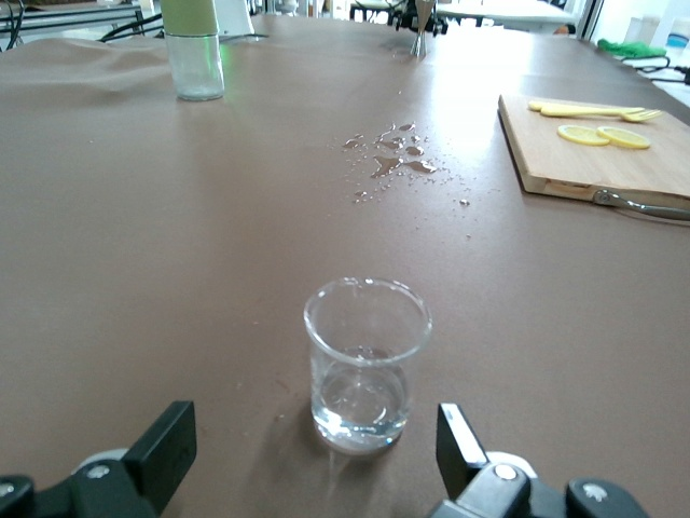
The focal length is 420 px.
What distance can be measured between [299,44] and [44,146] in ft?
2.532

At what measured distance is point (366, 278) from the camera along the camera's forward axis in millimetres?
273

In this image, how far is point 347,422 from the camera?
0.179 meters

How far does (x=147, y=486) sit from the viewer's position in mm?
114

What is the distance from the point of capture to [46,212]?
32.5 centimetres

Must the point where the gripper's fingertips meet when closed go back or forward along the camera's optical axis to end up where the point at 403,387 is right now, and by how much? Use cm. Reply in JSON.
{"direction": "forward", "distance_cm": 3.2}

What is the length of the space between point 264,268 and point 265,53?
0.811 m

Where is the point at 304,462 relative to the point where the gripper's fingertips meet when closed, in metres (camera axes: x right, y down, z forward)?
(-0.007, 0.023, 0.006)

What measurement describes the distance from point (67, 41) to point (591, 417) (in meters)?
1.077

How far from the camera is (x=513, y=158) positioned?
1.533 feet

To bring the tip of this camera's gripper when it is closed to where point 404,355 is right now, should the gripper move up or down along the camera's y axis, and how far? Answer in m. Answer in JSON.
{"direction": "up", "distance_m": 0.023}

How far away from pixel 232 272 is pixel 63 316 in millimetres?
97

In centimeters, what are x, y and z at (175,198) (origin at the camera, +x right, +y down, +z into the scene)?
(-14.7, -5.3, 35.4)

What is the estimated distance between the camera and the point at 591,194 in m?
0.376

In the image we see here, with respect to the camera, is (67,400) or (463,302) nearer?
(67,400)

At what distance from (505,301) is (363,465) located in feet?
0.465

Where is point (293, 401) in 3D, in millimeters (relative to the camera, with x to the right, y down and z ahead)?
(-25, 66, 194)

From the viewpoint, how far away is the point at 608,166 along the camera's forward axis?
1.348 ft

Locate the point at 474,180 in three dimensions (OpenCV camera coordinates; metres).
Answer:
(0.125, -0.079, 0.409)

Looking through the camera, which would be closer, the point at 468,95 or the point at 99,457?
the point at 99,457

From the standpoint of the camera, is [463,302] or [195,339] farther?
[463,302]

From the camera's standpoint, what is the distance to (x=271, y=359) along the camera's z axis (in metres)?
0.214

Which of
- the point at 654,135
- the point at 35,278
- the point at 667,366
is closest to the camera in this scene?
the point at 667,366

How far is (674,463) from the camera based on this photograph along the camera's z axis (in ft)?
0.580

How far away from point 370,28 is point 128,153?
1.214m

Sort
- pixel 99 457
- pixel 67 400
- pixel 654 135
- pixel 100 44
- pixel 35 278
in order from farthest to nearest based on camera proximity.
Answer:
pixel 100 44 > pixel 654 135 > pixel 35 278 > pixel 67 400 > pixel 99 457

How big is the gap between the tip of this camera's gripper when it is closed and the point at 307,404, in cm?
3.2
